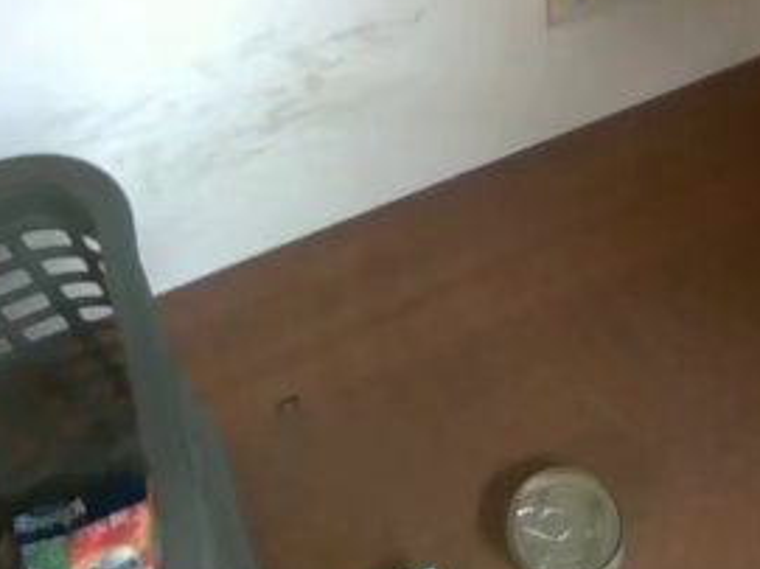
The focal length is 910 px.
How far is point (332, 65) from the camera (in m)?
0.660
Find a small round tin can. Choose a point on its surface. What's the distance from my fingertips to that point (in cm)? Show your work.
Where the fingertips would meet: at (494, 543), depth ≈ 9.5 cm
Small round tin can: at (565, 525), depth ≈ 58.2 cm
Ahead = object depth − fingertip depth = 58.2 − 9.5 = 48.7 cm
Right of the fingertips ≈ 4.4 cm
Down from the fingertips ≈ 16.7 cm
Total distance = √(ahead² + right² + down²) = √(48.7² + 4.4² + 16.7²) = 51.7 cm
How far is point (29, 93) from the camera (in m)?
0.577
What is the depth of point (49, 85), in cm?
57.7
